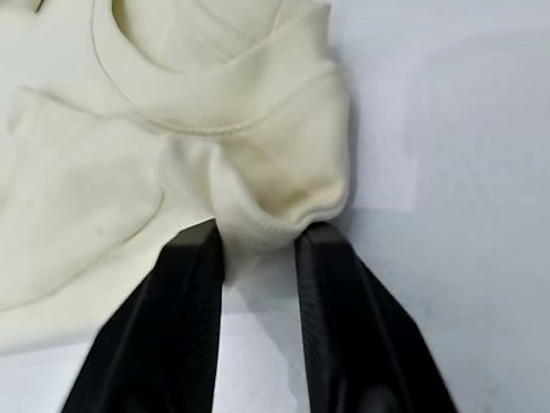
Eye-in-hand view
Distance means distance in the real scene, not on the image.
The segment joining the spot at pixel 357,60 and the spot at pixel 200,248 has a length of 0.085 m.
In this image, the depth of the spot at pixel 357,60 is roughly 0.117 m.
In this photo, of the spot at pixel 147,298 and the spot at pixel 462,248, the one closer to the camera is the spot at pixel 147,298.
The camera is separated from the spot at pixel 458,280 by 0.088 m.
